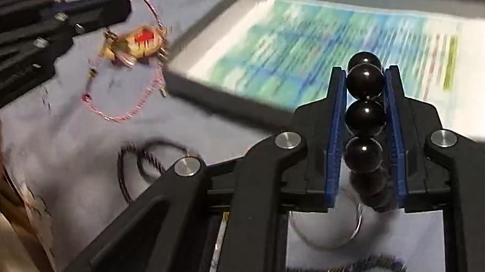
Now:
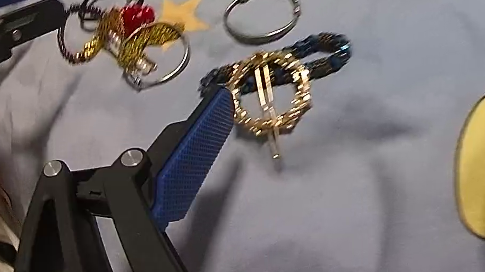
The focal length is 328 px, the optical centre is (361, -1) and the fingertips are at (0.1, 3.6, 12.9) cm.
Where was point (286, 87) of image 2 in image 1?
out of view
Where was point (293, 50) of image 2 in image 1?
[356, 268]
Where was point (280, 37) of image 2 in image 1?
[343, 246]
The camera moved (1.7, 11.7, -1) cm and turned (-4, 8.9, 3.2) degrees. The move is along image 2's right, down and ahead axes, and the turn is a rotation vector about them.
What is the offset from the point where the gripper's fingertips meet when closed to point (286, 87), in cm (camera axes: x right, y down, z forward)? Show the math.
Match in image 1: out of view, so can't triangulate
Estimated depth ≈ 14.4 cm
Right of the camera ≈ -3.5 cm
Down from the camera ≈ 4.1 cm
Offset = (right, down, depth) - fingertips = (-3.5, 4.1, 14.4) - (0.1, 3.6, 12.9) = (-3.6, 0.5, 1.5) cm
If I closed now, would that point be between the fingertips? maybe
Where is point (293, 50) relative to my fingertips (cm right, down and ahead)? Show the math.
Match in image 1: (356, 268)
Lens distortion: too large to triangulate
Estimated depth ≈ 15.5 cm
Right of the camera = (x - centre x) × depth / focal length = (293 - 361) × 15.5 / 328 = -3.2 cm
Down from the camera = (y - centre y) × depth / focal length = (50 - (-1)) × 15.5 / 328 = 2.4 cm
Offset = (right, down, depth) - fingertips = (-3.2, 2.4, 15.5) - (0.1, 3.6, 12.9) = (-3.3, -1.2, 2.6) cm
If I closed now, would that point be between the fingertips? no
